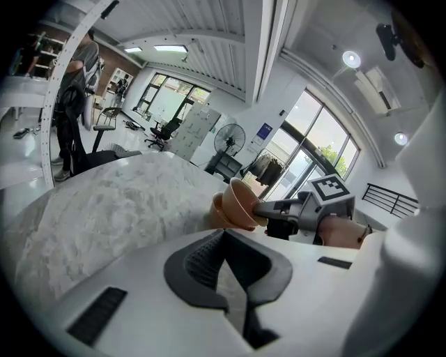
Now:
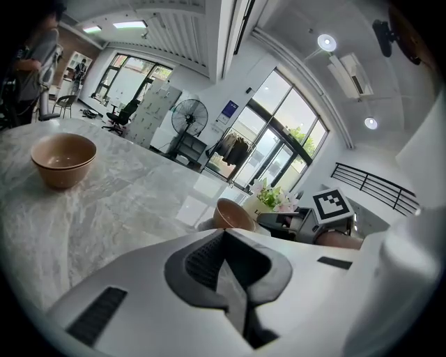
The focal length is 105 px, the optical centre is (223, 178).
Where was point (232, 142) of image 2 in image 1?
[266, 163]
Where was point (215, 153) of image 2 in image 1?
[249, 173]
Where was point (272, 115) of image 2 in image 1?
[305, 136]
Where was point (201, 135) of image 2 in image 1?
[236, 155]
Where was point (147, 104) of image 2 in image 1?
[189, 124]
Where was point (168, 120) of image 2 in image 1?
[209, 141]
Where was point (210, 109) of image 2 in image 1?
[247, 132]
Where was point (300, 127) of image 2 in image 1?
[330, 145]
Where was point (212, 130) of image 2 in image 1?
[247, 151]
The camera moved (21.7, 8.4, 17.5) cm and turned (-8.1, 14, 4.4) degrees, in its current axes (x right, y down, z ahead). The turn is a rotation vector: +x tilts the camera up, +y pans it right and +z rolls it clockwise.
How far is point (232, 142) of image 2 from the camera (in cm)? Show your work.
Match in image 1: (266, 163)
Lens distortion: small
Corrected for the turn = (266, 163) rotated by (8.1, -14, -4.4) degrees = (237, 147)
Shift in x = 237 − 232 = 5 px, too small to triangulate
Depth ≈ 283.8 cm
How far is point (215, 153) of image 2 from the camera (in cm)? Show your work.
Match in image 1: (249, 173)
Lens distortion: small
Corrected for the turn = (249, 173) rotated by (8.1, -14, -4.4) degrees = (222, 157)
Shift in x = 222 − 215 = 7 px, too small to triangulate
Depth ≈ 334.8 cm
